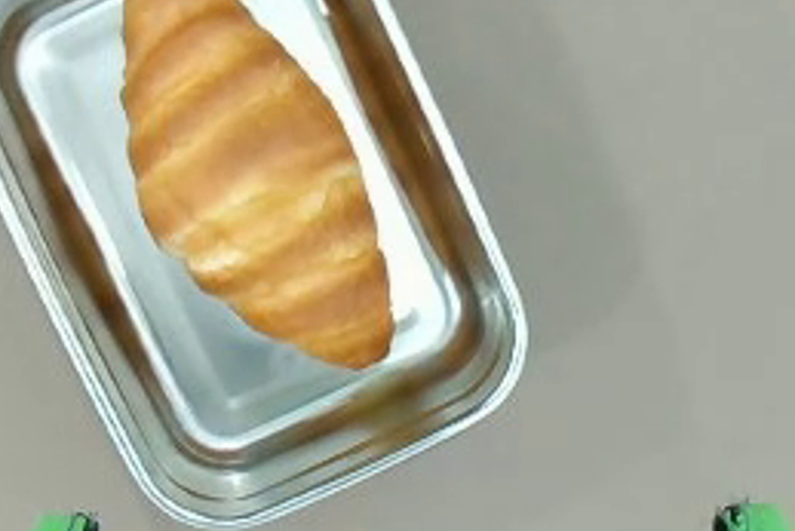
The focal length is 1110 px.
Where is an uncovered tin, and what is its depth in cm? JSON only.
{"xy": [81, 87], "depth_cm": 36.3}
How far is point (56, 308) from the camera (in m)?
0.354
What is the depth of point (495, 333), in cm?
38.0
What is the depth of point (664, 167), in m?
0.386
